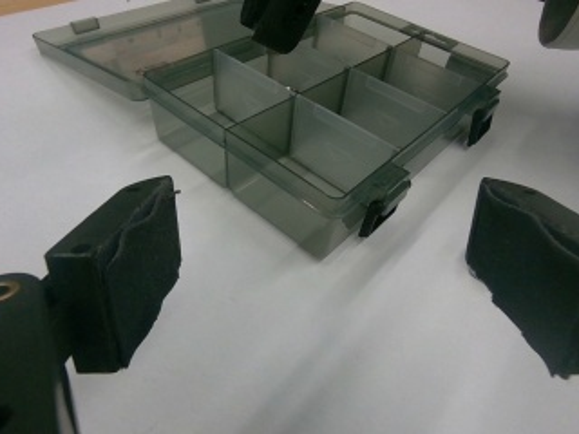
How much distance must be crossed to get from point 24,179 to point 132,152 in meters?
0.06

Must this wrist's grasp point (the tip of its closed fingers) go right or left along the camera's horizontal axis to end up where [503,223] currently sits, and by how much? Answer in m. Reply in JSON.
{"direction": "right", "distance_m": 0.035}

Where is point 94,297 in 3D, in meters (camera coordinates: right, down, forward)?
(-0.035, 0.014, 0.071)

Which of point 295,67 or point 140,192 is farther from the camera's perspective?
point 295,67

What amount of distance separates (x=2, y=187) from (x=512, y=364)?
0.824 feet

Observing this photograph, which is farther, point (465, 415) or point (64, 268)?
point (465, 415)

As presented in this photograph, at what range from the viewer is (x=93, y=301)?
7.1cm

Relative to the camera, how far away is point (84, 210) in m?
0.19

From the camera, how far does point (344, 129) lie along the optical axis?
19.4cm

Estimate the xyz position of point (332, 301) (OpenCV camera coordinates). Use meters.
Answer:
(0.019, 0.037, 0.172)

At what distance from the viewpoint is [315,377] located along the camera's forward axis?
14.8 centimetres

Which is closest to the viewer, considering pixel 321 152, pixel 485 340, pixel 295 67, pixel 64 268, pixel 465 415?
pixel 64 268

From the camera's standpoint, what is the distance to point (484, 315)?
0.571 feet

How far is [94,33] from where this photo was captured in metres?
0.31

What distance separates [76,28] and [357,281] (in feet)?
0.93

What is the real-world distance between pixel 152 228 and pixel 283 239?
0.357ft

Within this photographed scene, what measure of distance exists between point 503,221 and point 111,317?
0.08 m

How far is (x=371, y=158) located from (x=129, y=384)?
14.1 cm

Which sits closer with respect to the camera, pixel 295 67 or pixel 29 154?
pixel 29 154

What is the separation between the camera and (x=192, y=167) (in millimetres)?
222

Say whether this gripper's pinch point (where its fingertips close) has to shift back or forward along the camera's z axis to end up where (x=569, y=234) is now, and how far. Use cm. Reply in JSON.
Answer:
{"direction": "back", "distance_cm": 4.1}

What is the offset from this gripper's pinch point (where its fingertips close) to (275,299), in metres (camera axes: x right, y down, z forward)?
(-0.018, 0.033, 0.058)

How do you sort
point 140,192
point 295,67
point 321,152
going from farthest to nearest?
point 295,67 → point 321,152 → point 140,192

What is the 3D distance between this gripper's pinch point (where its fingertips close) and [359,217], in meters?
0.07

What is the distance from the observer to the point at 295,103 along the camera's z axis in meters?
0.21

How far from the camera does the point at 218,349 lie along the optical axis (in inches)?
5.98

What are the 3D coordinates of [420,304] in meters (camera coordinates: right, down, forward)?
(0.059, 0.039, 0.175)
